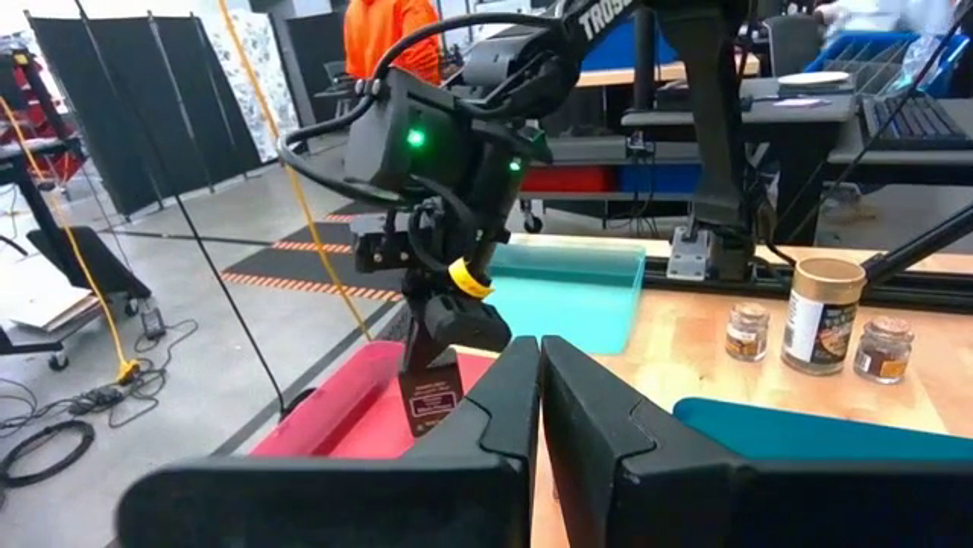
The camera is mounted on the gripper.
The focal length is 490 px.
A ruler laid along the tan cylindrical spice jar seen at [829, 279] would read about 12.0 centimetres.
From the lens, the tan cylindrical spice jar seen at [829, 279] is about 46.4 centimetres away.
